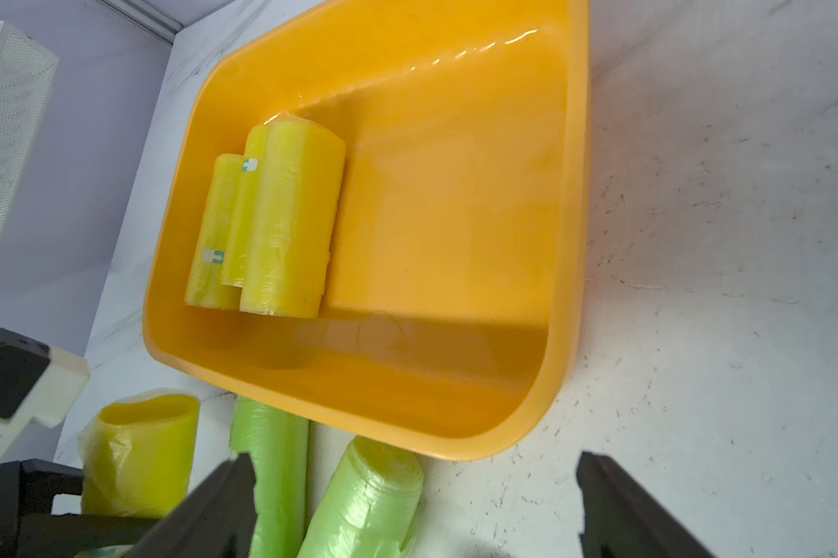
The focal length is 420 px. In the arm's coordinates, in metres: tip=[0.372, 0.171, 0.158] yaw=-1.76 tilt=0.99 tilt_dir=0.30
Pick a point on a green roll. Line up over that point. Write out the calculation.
Green roll: pixel (357, 545)
Where the gripper would land: (586, 447)
Gap right in the picture ≈ -0.105 m
Gap up in the picture ≈ -0.043 m
Picture right, in the arm's axes = (cos(yaw), sin(yaw)) = (cos(-1.76), sin(-1.76)) = (-0.188, -0.982)
Picture up, in the arm's axes = (-sin(yaw), cos(yaw)) = (0.982, -0.188)
Move = gap right × picture right + gap up × picture up = -0.105 × (-0.188, -0.982) + (-0.043) × (0.982, -0.188) = (-0.022, 0.111) m
Target = tip + move = (0.372, 0.171) + (-0.022, 0.111) = (0.350, 0.282) m
Length of the move = √((-0.022)² + 0.111²) = 0.113 m
Lined up before the move (within 0.02 m)? 0.113 ≥ 0.02, so no
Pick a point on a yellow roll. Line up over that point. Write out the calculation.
Yellow roll: pixel (306, 151)
Where the gripper would land: (586, 447)
Gap right in the picture ≈ -0.158 m
Gap up in the picture ≈ 0.182 m
Picture right, in the arm's axes = (cos(yaw), sin(yaw)) = (cos(-1.76), sin(-1.76)) = (-0.188, -0.982)
Picture up, in the arm's axes = (-sin(yaw), cos(yaw)) = (0.982, -0.188)
Move = gap right × picture right + gap up × picture up = -0.158 × (-0.188, -0.982) + 0.182 × (0.982, -0.188) = (0.208, 0.121) m
Target = tip + move = (0.372, 0.171) + (0.208, 0.121) = (0.580, 0.292) m
Length of the move = √(0.208² + 0.121²) = 0.241 m
Lined up before the move (within 0.02 m)? 0.241 ≥ 0.02, so no
